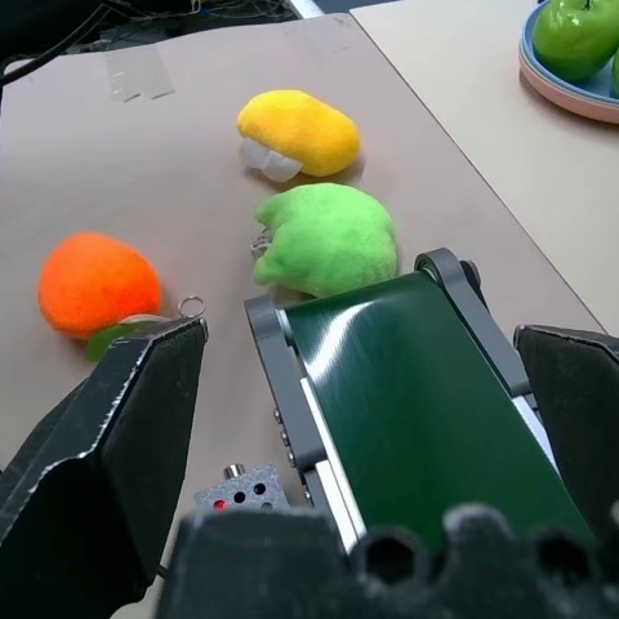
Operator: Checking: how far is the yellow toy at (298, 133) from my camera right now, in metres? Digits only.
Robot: 0.382
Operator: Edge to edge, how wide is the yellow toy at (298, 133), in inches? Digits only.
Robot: 2.4
